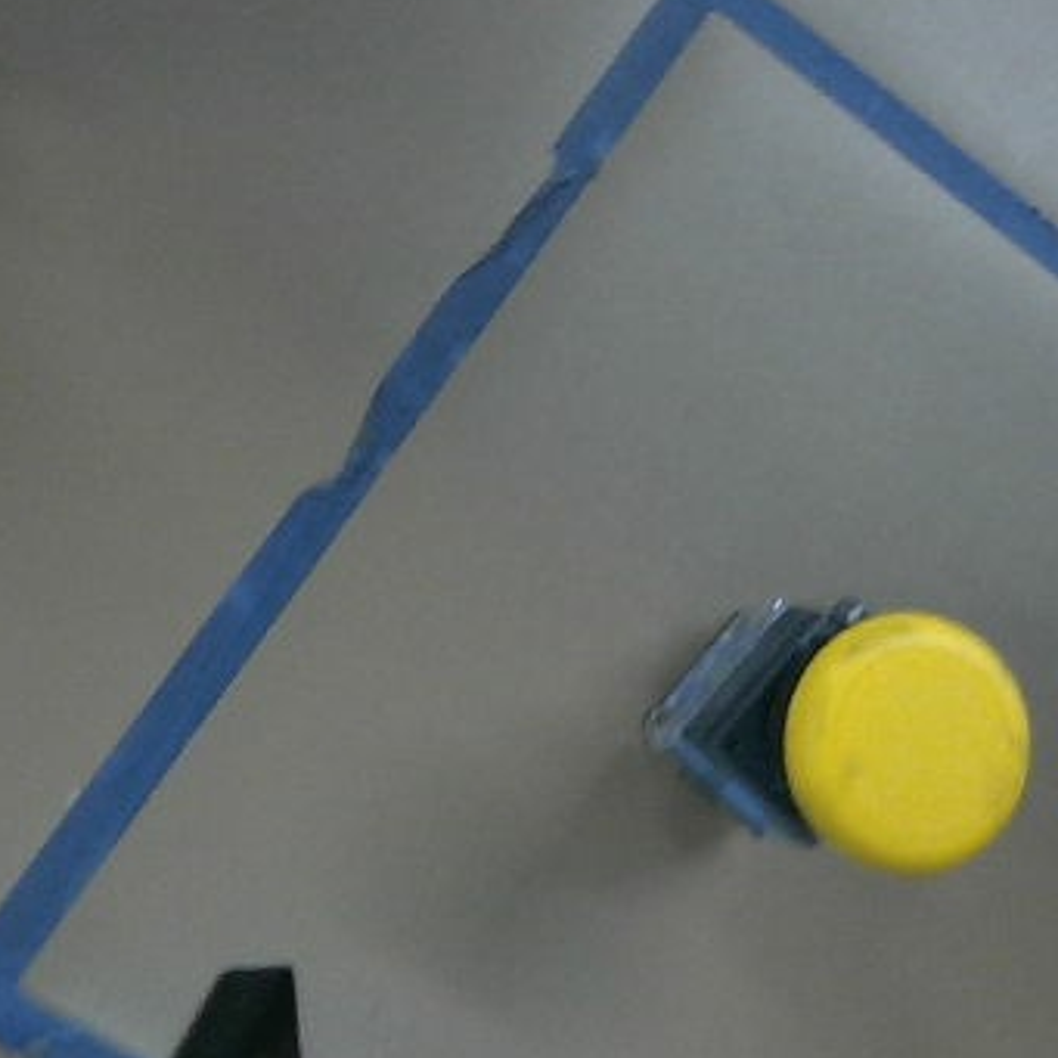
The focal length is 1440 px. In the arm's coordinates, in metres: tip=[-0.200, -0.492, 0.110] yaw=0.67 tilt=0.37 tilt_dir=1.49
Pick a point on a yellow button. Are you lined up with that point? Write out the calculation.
Yellow button: at (907, 718)
Where the gripper would land: (529, 883)
Offset right in the image: about 0.042 m
Offset up in the image: about 0.030 m
Image right, in the arm's axes = (cos(yaw), sin(yaw)) = (cos(0.67), sin(0.67)) = (0.784, 0.621)
Image up, in the arm's axes = (-sin(yaw), cos(yaw)) = (-0.621, 0.784)
Move = offset right * image right + offset up * image up = 0.042 * (0.784, 0.621) + 0.030 * (-0.621, 0.784) = (0.014, 0.050) m
Target = tip + move = (-0.200, -0.492) + (0.014, 0.050) = (-0.186, -0.442) m
Length of the move = sqrt(0.014^2 + 0.050^2) = 0.052 m
Lined up (within 0.02 m)? 0.052 >= 0.02, so no
